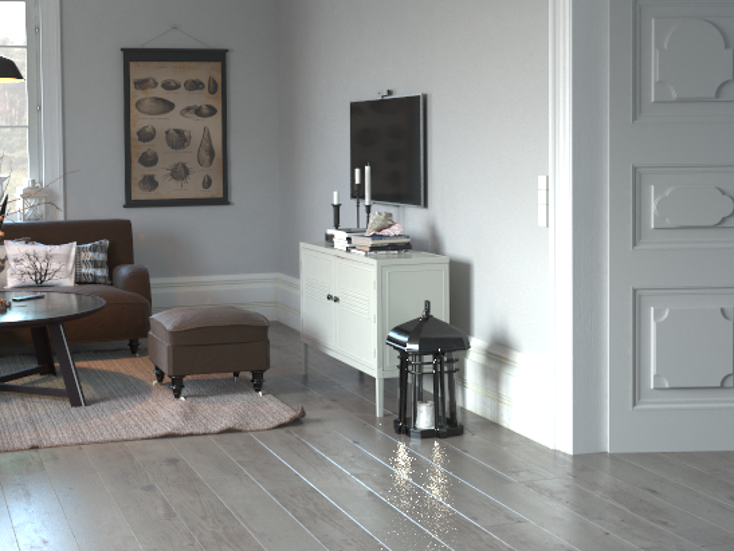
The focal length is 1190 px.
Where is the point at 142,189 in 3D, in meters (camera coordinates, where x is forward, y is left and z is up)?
(8.40, 1.60, 0.61)

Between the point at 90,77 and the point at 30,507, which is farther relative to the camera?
the point at 90,77

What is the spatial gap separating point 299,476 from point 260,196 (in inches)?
168

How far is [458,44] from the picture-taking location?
593 centimetres

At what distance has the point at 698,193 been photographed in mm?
5077

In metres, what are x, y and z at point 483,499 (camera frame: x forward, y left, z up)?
(4.49, -0.42, -0.82)

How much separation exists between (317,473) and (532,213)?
1517mm

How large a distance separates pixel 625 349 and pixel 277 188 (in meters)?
4.18

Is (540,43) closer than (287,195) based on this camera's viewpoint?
Yes

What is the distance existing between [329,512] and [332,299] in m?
2.12

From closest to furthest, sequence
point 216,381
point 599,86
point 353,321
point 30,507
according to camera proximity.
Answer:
point 30,507
point 599,86
point 353,321
point 216,381

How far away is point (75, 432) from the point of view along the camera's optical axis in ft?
17.7

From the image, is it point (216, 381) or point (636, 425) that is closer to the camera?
point (636, 425)

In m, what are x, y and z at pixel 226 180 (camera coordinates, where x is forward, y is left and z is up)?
(8.61, 1.03, 0.69)

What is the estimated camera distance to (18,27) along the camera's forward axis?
26.3 feet

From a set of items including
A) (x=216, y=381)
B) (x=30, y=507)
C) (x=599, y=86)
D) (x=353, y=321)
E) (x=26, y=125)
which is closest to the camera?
(x=30, y=507)

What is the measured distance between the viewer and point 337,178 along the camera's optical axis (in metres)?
7.63

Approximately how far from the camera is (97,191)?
8309mm

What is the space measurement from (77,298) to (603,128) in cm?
299

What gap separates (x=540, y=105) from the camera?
17.2 feet

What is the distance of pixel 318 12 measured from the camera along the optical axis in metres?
7.81

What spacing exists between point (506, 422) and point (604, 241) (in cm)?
102

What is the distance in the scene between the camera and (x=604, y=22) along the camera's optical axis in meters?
4.99
